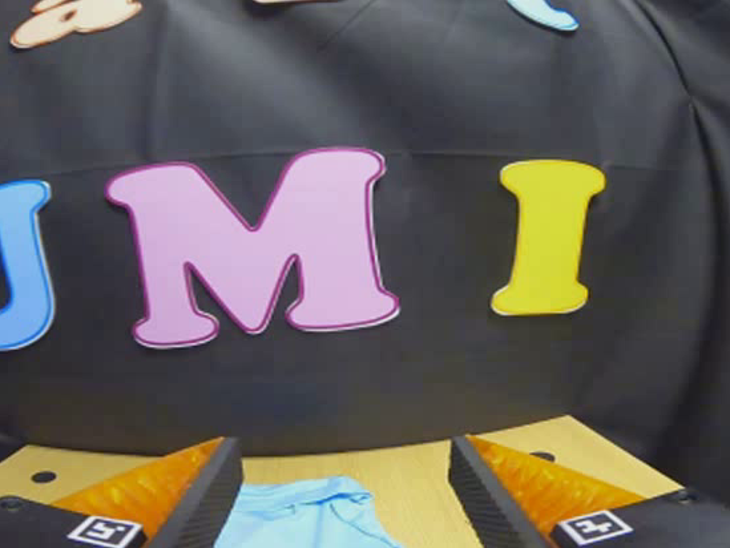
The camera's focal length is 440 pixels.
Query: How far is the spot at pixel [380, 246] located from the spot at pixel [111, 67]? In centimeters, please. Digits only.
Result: 51.6
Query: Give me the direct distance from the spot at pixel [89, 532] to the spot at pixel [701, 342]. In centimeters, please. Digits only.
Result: 109.8
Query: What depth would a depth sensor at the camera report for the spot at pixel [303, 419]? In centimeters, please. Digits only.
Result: 62.4
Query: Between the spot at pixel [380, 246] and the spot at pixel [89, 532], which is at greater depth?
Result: spot at pixel [380, 246]
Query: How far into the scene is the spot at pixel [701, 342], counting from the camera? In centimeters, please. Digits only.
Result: 75.0
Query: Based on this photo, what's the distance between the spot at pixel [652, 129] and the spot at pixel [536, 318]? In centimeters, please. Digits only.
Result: 48.5
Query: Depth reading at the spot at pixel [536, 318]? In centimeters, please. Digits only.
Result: 66.0
